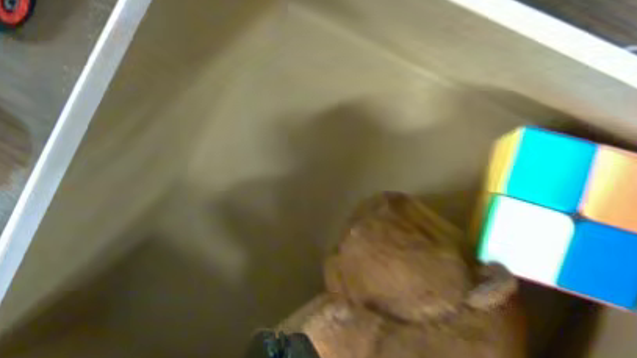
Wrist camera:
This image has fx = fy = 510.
distance from the surface at (401, 279) to the surface at (334, 33)?
Approx. 12.5 cm
From where this photo was taken, how far away is the surface at (619, 299)?
Approx. 17.2 cm
Tell me how much more distant the surface at (395, 89) is than the surface at (401, 279).
Approx. 6.6 cm
Quick one: depth of the surface at (395, 336)?
Approx. 16.2 cm
which is nearer, the surface at (334, 33) or the surface at (44, 294)
The surface at (44, 294)
